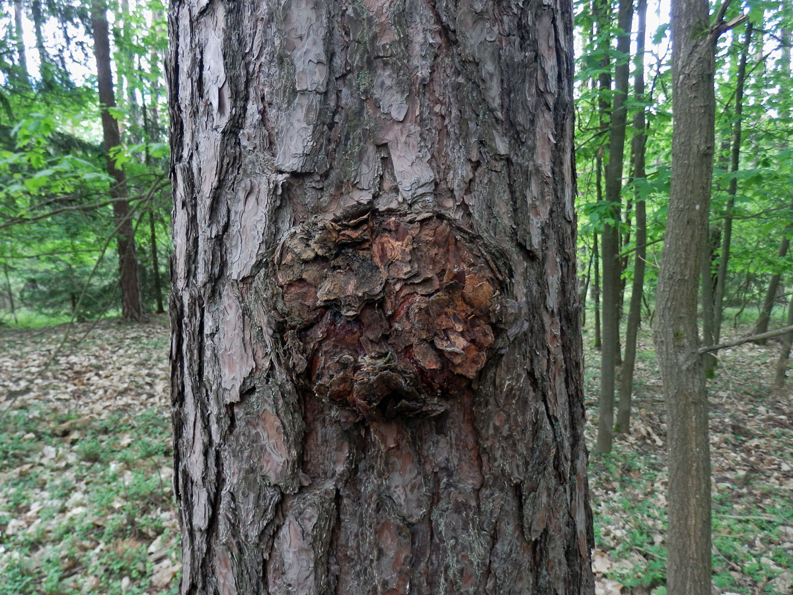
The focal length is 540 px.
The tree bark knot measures 19 cm across.
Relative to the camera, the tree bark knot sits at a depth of 46 cm.
